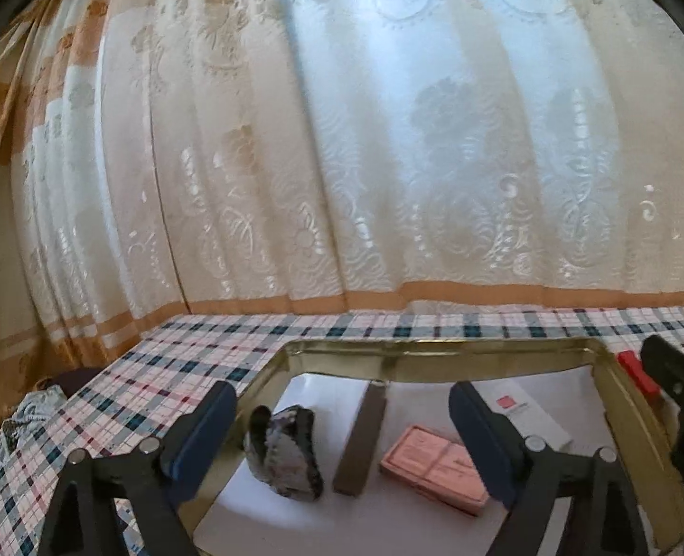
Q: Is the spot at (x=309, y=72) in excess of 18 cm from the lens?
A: yes
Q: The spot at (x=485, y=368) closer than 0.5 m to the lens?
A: yes
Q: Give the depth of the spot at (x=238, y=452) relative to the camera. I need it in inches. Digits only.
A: 6.7
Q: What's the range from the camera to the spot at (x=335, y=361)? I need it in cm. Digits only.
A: 25.4
